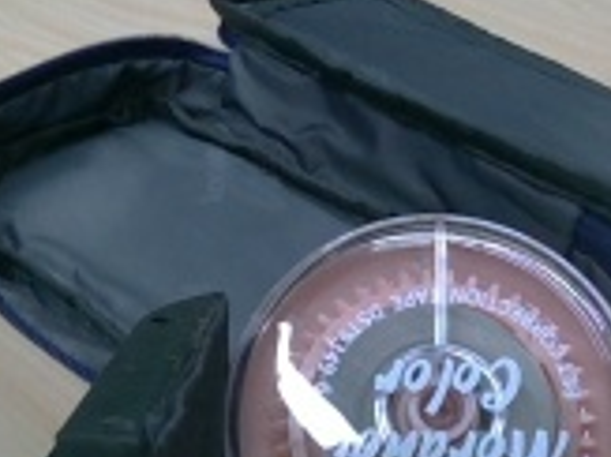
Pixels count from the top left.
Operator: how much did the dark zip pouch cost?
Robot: Can't tell the pouch's price from the photo.
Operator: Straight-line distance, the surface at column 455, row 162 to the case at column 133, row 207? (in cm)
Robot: 11.0 cm
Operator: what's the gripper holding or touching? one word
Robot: tape
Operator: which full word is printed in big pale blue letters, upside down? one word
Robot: Color
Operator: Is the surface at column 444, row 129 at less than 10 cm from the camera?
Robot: No
